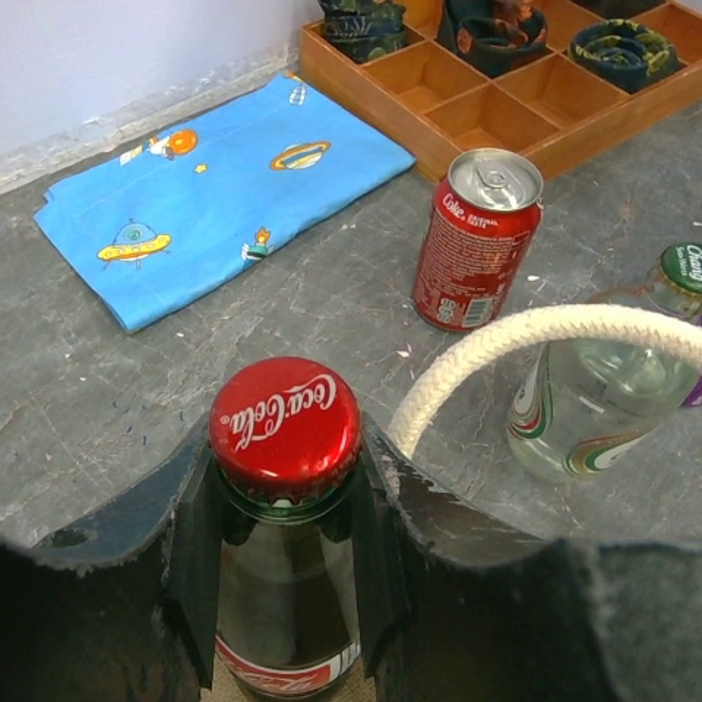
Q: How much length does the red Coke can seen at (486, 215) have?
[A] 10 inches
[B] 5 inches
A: [B]
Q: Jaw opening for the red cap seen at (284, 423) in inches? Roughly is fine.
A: 1 inch
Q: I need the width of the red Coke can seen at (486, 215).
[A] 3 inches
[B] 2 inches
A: [B]
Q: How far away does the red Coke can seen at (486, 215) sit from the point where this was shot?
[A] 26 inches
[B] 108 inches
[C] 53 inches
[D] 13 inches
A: [D]
